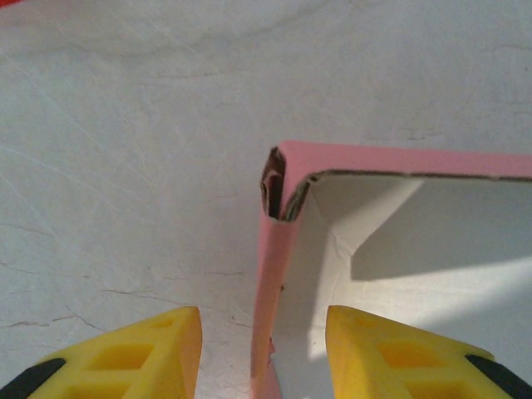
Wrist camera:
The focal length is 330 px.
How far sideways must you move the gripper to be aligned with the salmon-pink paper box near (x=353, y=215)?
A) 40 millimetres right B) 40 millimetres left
A)
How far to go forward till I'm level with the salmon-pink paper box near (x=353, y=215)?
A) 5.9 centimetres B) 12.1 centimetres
A)
